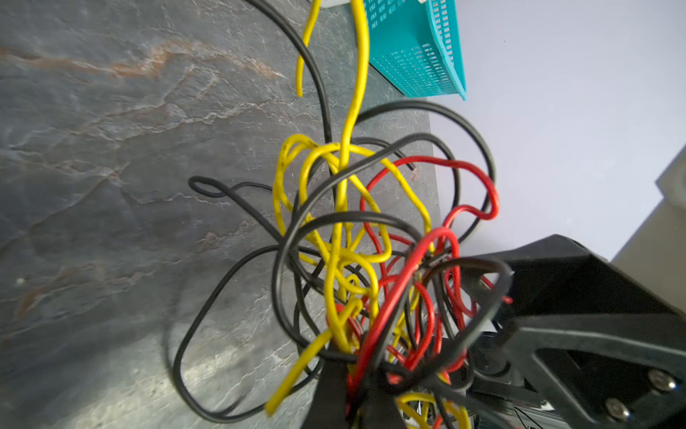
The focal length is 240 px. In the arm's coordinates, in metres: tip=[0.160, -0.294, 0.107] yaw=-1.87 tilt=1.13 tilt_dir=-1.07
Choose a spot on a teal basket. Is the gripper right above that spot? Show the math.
Teal basket: at (415, 52)
Going straight down, the gripper lands at: (215, 325)
Gap right in the picture: about 0.178 m
Gap up in the picture: about 0.287 m
Picture right, in the arm's axes = (cos(yaw), sin(yaw)) = (cos(-1.87), sin(-1.87)) = (-0.295, -0.956)
Picture up, in the arm's axes = (-sin(yaw), cos(yaw)) = (0.956, -0.295)
Move = gap right * picture right + gap up * picture up = 0.178 * (-0.295, -0.956) + 0.287 * (0.956, -0.295) = (0.222, -0.255) m
New position = tip + move = (0.160, -0.294) + (0.222, -0.255) = (0.382, -0.549) m
Length of the move = sqrt(0.222^2 + (-0.255)^2) = 0.338 m
Lined up (within 0.02 m)? 0.338 >= 0.02, so no
